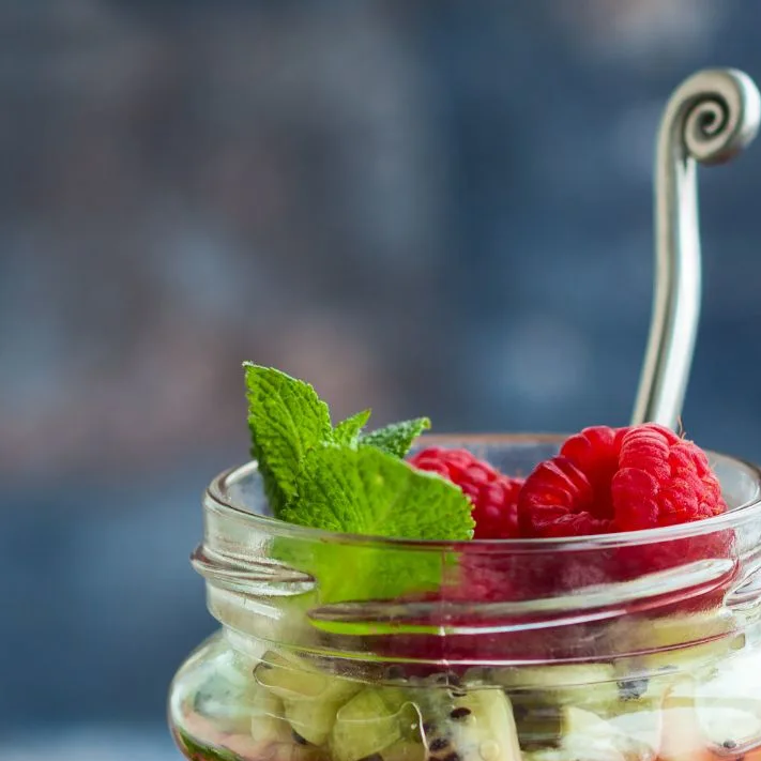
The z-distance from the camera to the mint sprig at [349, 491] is 361 mm.
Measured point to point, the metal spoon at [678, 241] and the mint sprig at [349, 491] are 67 mm apart.
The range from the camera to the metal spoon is 406 mm.
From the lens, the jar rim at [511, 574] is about 355 mm away.
